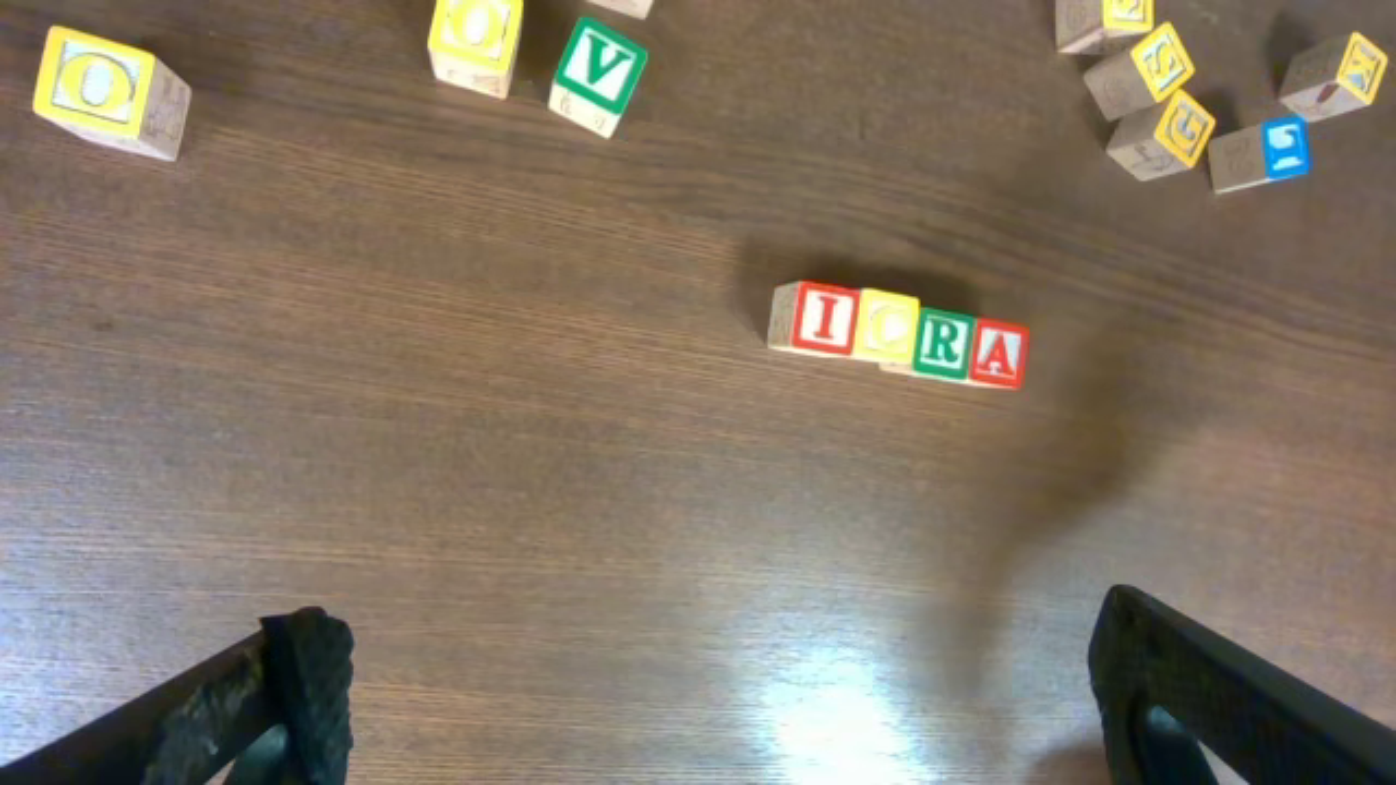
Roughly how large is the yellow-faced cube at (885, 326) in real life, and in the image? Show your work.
Real size ≈ 3.0 cm
Edges: (881, 360), (891, 293)
Size in the image = √((891 − 881)² + (360 − 293)²) = 68 px
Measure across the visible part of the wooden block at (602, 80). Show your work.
Real size ≈ 2.8 cm
Edges: (564, 61), (631, 94)
Size in the image = √((631 − 564)² + (94 − 61)²) = 75 px
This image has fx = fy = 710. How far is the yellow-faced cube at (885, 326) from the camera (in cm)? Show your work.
Distance from the camera = focal length × real size / size in the image = 710 × 3.0 / 68 = 31.3 cm
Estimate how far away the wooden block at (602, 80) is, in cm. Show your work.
Distance from the camera = focal length × real size / size in the image = 710 × 2.8 / 75 = 26.5 cm
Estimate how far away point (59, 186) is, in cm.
26.1
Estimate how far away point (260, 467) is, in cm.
28.3
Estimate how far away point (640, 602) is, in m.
0.328
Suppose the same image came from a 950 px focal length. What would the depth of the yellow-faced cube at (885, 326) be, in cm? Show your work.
Distance from the camera = focal length × real size / size in the image = 950 × 3.0 / 68 = 41.9 cm
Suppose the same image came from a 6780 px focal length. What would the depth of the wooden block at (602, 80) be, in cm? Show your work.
Distance from the camera = focal length × real size / size in the image = 6780 × 2.8 / 75 = 253.1 cm
